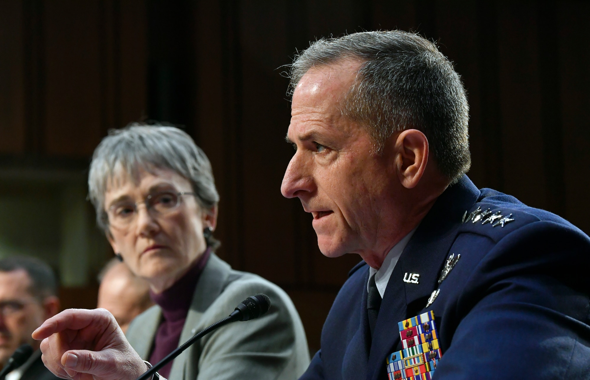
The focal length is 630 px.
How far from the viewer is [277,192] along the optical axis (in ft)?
17.9

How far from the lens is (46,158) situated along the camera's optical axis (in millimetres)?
5363

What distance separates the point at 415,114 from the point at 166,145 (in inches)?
58.9

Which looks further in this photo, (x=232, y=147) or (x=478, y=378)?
(x=232, y=147)

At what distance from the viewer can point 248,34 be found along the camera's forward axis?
5.55 meters

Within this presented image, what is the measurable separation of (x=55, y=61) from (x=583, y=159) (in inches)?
182

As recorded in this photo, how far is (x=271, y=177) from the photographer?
216 inches

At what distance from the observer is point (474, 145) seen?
5441 millimetres

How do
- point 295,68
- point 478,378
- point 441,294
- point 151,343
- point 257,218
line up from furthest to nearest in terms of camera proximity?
1. point 257,218
2. point 151,343
3. point 295,68
4. point 441,294
5. point 478,378

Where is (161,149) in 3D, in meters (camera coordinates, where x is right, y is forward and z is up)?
(-0.58, 2.71, 0.17)

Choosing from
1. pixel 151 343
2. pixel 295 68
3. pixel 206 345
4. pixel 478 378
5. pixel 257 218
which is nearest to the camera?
pixel 478 378

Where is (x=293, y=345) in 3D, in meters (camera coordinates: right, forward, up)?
(-0.01, 2.33, -0.58)

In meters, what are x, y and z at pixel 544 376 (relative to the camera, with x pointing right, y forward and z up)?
(0.43, 1.08, -0.32)

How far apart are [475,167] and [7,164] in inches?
156

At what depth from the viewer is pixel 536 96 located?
5441 mm

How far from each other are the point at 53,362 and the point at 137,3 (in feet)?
15.5

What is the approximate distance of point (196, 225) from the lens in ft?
8.84

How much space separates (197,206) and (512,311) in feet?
5.92

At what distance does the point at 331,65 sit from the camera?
5.25 feet

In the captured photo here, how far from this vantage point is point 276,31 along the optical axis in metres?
5.54

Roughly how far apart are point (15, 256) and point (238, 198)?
1853mm

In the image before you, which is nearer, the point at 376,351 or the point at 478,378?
the point at 478,378

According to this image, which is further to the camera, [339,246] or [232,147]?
[232,147]
